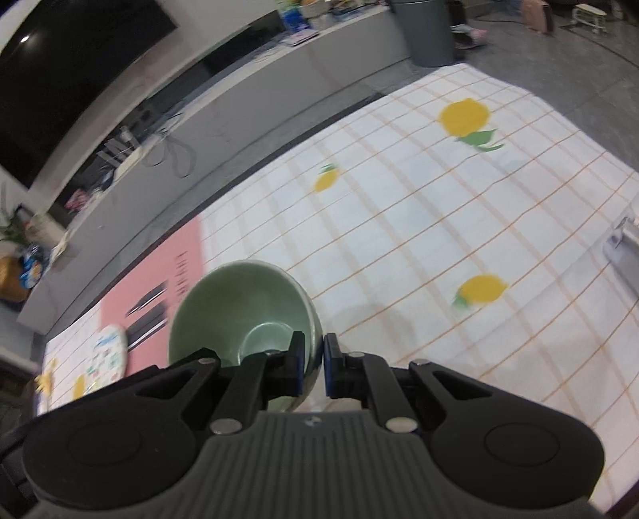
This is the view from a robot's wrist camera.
- From the camera's point of view, is the tabletop at (439, 223) or pixel (314, 196) farther away?
- Pixel (314, 196)
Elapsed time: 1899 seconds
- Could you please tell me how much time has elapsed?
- The elapsed time is 1899 seconds.
- Determine whether pixel (260, 105) or pixel (443, 195) is closer to the camera.
- Pixel (443, 195)
- What distance separates pixel (503, 264) from the tabletop at (439, 223), in cm?
- 7.6 cm
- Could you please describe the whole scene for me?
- A black gripper reaches over a table covered with a white checked cloth printed with lemons, and its jaws are at the rim of a green bowl. A pink placemat with printed cutlery lies beside the bowl. In the background there are a large dark screen, a long pale ledge holding various items, and a grey tiled floor.
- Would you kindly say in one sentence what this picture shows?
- The picture shows a gripper at the edge of a bowl on a table with a lemon-patterned cloth, in an indoor room.
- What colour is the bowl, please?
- Pale green.
